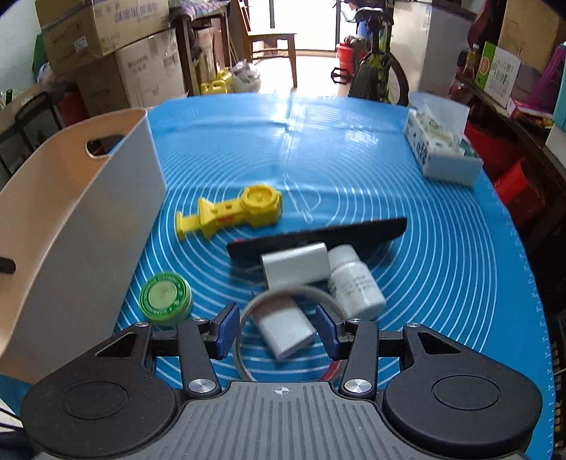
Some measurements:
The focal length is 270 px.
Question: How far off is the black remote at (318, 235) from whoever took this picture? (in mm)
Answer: 212 mm.

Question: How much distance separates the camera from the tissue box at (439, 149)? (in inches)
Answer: 11.1 in.

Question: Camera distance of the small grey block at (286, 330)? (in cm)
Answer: 18.5 cm.

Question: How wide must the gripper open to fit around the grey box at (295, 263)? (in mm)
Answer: 27 mm.

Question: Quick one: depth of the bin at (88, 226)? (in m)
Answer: 0.155 m.

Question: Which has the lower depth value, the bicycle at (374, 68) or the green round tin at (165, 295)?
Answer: The green round tin.

